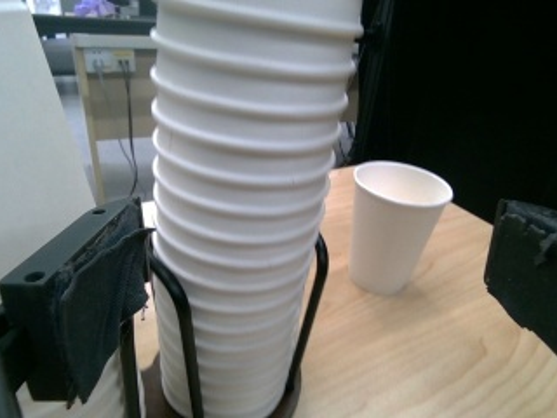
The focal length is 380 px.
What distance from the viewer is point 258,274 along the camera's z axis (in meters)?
0.175

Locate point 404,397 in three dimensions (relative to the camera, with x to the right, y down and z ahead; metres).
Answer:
(0.092, 0.139, 0.276)

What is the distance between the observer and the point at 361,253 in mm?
360

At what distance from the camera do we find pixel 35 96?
4.67 inches

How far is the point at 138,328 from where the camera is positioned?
12.12 inches

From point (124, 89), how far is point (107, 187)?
1.771 feet

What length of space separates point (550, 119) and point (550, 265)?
3.912 ft

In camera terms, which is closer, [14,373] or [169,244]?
[14,373]

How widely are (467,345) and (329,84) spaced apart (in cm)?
28.3

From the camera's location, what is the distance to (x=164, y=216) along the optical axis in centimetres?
17.3

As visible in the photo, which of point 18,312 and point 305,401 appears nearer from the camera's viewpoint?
point 18,312

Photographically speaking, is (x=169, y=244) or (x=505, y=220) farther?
(x=169, y=244)

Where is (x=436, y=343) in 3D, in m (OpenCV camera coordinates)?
(0.135, 0.116, 0.323)

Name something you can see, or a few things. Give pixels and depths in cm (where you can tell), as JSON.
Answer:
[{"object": "black wire holder", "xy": [310, 314]}, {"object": "lone cup", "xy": [392, 227], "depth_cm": 32.5}]

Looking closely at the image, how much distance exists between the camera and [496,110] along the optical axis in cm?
114.3

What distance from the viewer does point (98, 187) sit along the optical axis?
5.280ft

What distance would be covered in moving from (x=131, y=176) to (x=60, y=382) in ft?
6.039

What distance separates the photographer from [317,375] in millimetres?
286
